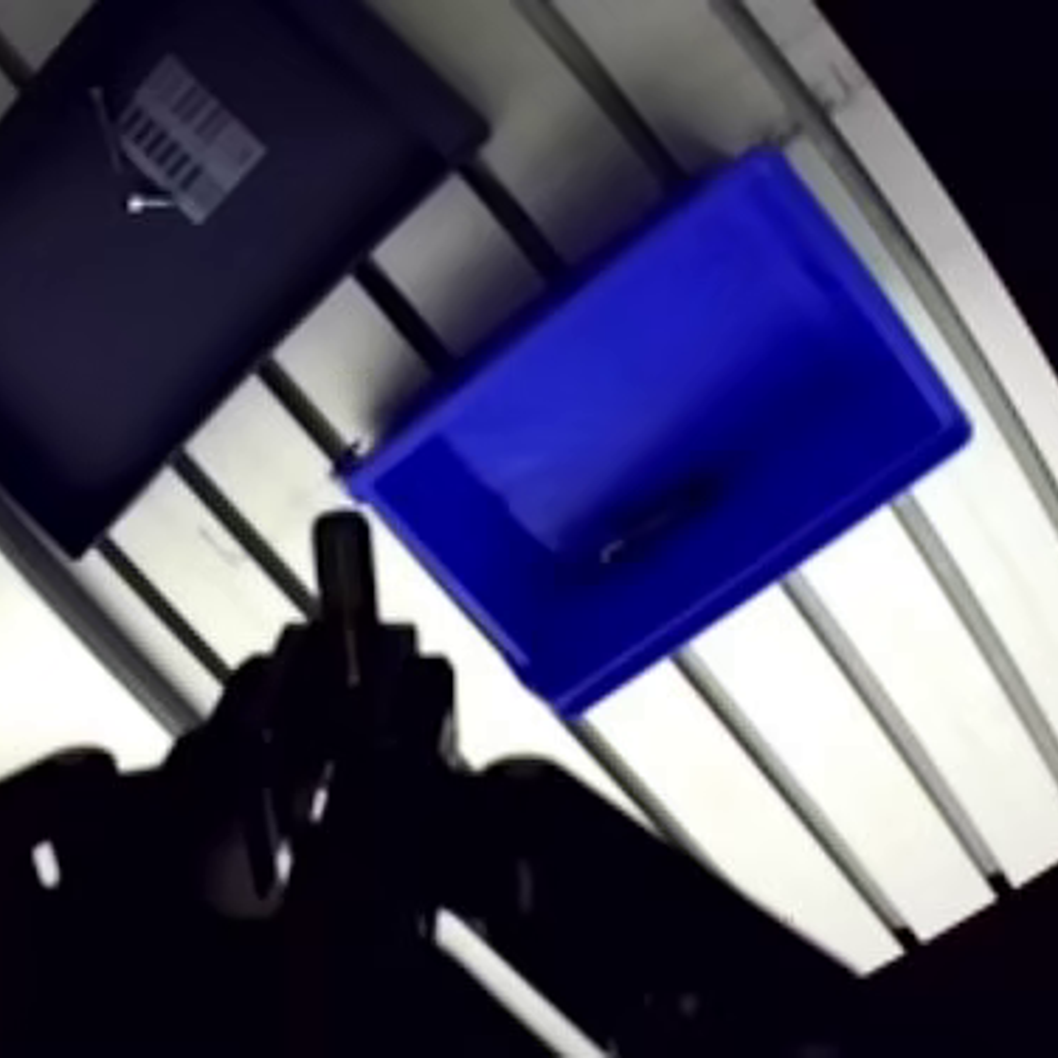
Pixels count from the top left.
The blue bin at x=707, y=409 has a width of 10 cm.
